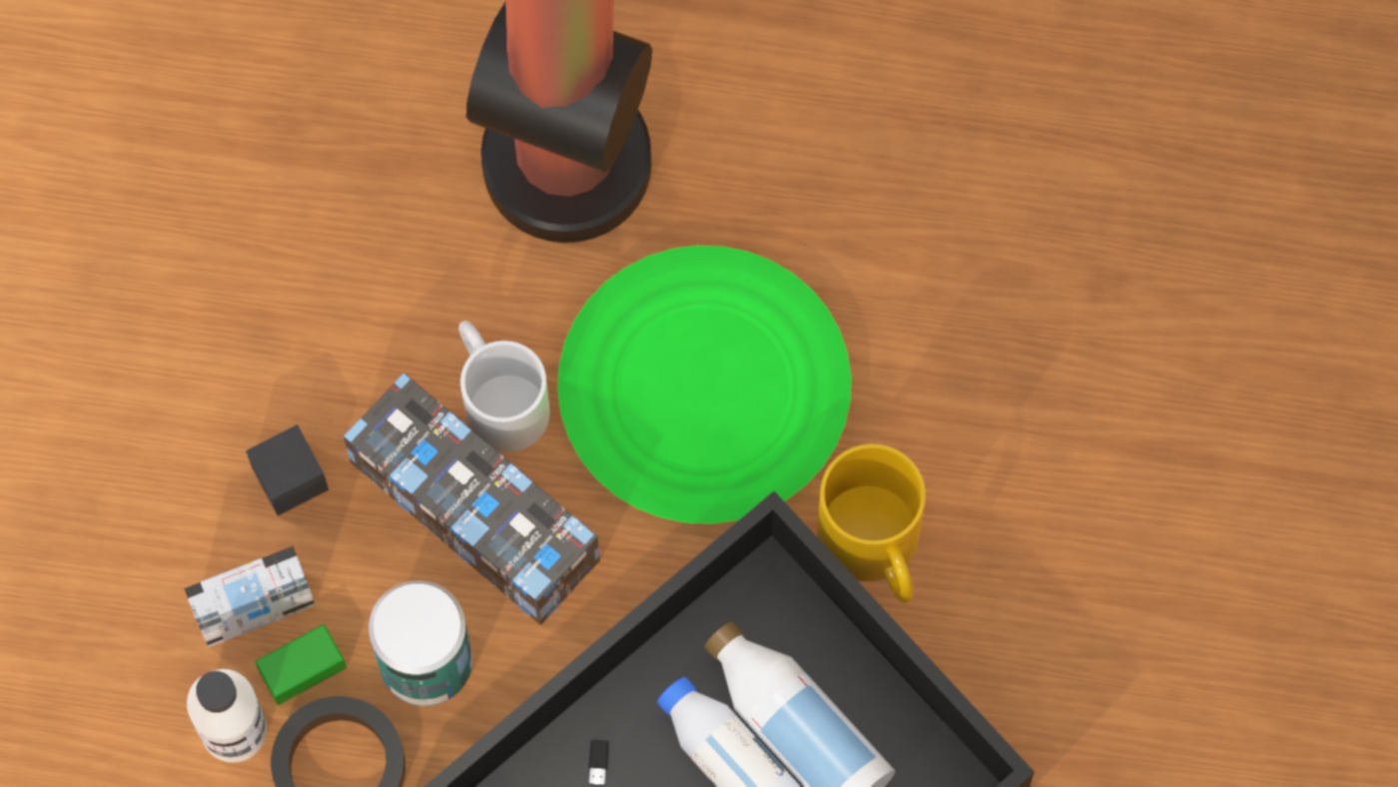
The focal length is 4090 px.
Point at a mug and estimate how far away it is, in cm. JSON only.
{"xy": [503, 392], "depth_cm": 330.1}
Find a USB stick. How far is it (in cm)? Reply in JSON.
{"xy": [598, 761], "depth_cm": 319.6}
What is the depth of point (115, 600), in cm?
325.2
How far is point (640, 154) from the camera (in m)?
3.333
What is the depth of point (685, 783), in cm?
320.0
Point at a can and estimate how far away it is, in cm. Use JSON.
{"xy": [421, 642], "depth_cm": 312.6}
